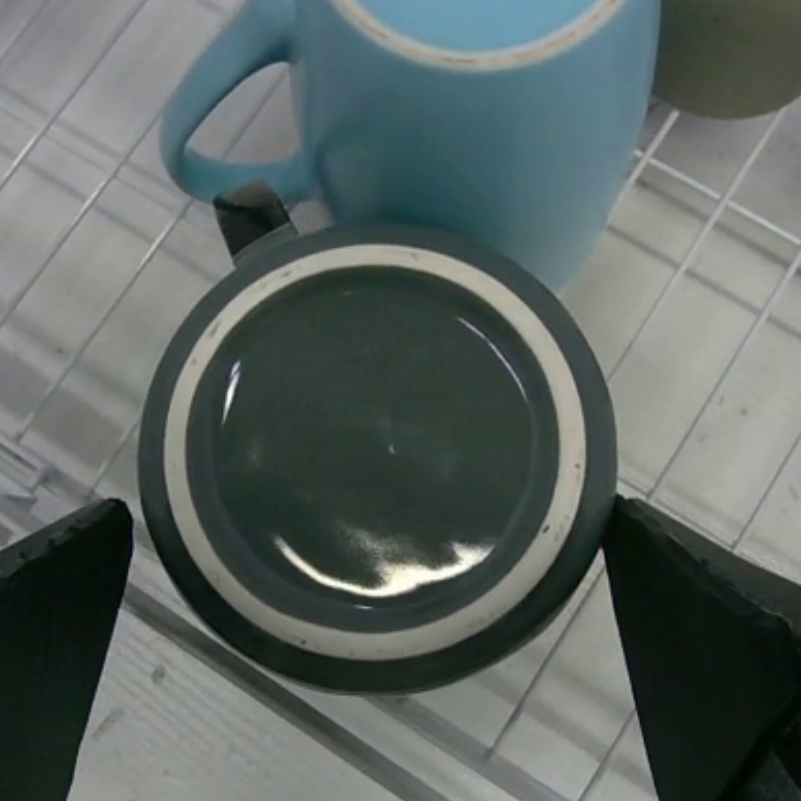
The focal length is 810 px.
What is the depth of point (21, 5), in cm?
30.2
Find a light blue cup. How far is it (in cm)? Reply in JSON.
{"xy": [475, 63], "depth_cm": 12.9}
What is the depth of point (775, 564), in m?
0.256
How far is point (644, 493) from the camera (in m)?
0.262
